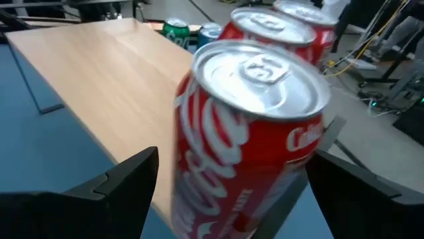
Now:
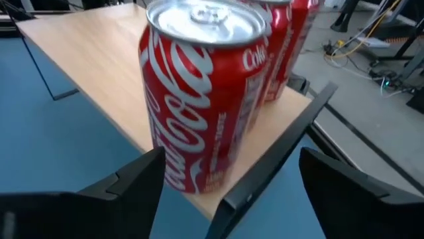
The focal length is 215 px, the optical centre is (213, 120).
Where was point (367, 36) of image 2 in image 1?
[356, 57]
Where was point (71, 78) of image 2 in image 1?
[62, 98]
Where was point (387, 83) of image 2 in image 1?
[374, 104]
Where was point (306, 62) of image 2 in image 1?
hidden
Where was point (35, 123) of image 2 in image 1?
[17, 139]
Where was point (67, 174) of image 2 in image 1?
hidden
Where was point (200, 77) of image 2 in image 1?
[230, 145]
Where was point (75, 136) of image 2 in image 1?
[62, 156]
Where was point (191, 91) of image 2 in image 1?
[216, 156]
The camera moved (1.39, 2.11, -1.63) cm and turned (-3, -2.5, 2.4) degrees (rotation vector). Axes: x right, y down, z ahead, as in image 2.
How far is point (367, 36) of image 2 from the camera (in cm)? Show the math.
In image 1: (356, 57)
Lens distortion: small
Without the rotation = (356, 57) rotated by (3, 2.5, -2.4) degrees = (370, 36)
Disparity in x = 370 - 367 = 3 px, too small to triangulate
Depth ≈ 286.2 cm
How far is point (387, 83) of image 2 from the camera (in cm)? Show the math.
In image 1: (374, 104)
Lens distortion: small
Without the rotation = (374, 104) rotated by (3, 2.5, -2.4) degrees = (389, 85)
Disparity in x = 389 - 387 = 2 px, too small to triangulate
Depth ≈ 232.6 cm
